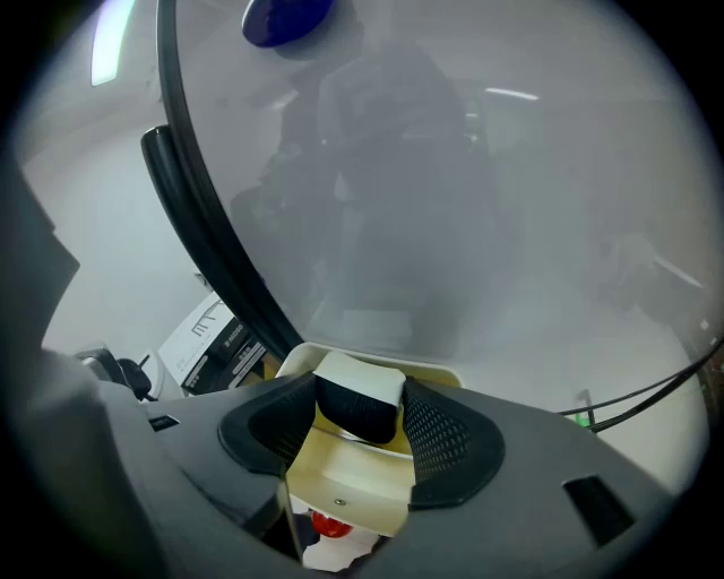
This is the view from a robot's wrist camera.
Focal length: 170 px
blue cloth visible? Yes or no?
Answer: no
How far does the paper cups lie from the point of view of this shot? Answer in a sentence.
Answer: I can't see the paper cups here.
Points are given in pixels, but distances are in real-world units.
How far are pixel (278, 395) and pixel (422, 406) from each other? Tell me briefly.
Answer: Close to 74 millimeters.
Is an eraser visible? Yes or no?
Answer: yes
